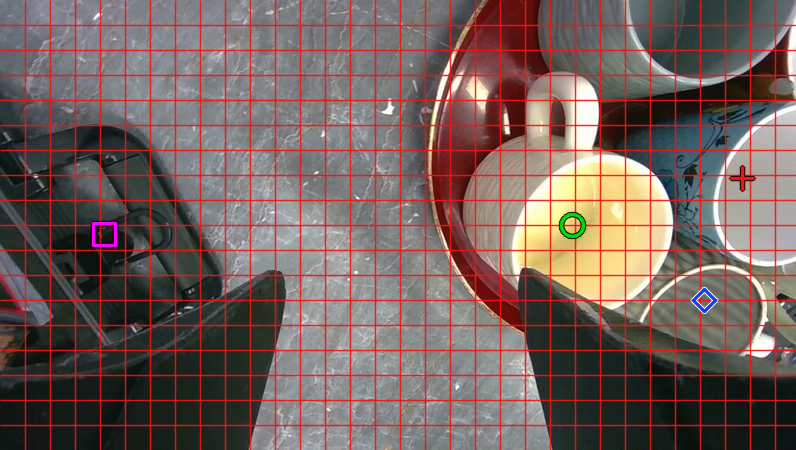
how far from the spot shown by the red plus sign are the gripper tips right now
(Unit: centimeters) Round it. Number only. 20
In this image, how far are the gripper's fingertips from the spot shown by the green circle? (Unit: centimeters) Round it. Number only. 16
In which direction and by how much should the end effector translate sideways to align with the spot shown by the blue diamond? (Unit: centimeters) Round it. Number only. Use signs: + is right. 19
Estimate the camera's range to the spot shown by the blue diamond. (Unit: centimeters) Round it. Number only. 25
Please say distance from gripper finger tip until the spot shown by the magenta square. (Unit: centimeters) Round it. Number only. 21
